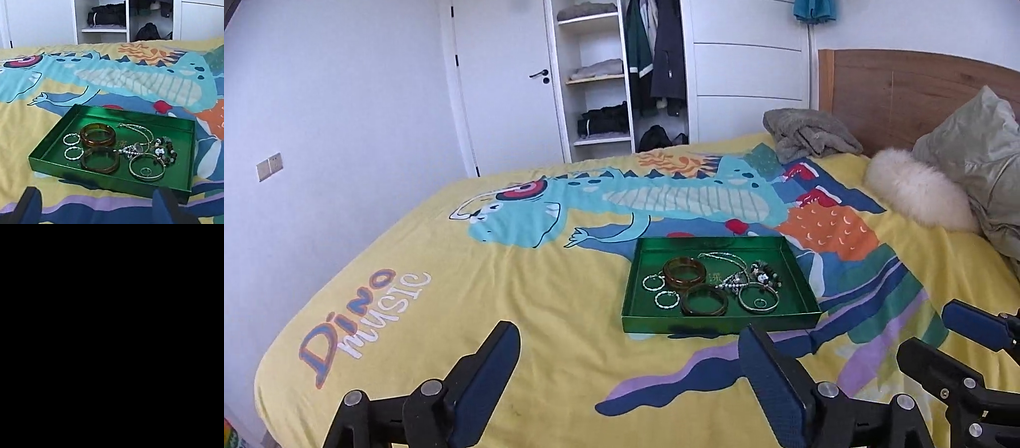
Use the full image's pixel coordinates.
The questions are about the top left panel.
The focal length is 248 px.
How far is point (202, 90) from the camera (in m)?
0.71
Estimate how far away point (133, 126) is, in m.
0.58
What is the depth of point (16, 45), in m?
2.61
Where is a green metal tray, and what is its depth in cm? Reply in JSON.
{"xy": [61, 165], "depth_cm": 43.4}
